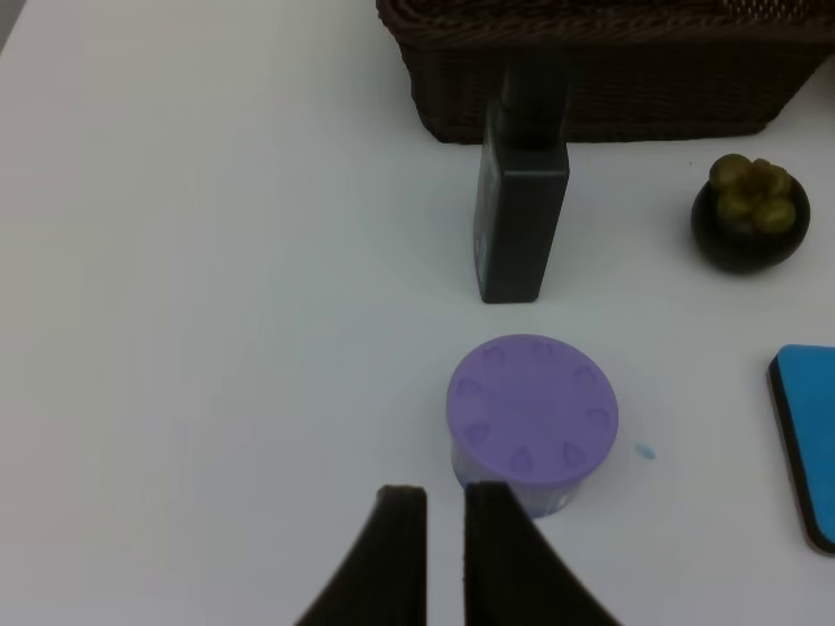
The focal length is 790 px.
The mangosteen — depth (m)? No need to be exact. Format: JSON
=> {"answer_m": 0.43}
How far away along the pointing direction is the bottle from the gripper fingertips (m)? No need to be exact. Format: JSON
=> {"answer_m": 0.27}
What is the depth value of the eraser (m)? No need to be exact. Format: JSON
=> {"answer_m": 0.39}
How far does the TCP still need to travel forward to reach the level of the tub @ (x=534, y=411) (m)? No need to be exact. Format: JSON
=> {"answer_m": 0.20}
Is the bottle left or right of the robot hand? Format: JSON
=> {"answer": "right"}
